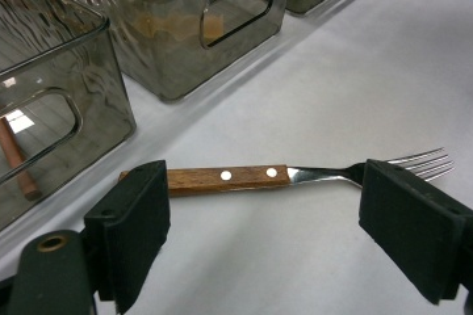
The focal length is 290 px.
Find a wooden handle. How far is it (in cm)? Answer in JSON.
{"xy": [191, 181], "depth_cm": 16.3}
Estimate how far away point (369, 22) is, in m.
0.31
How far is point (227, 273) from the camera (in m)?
0.14
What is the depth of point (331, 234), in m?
0.16
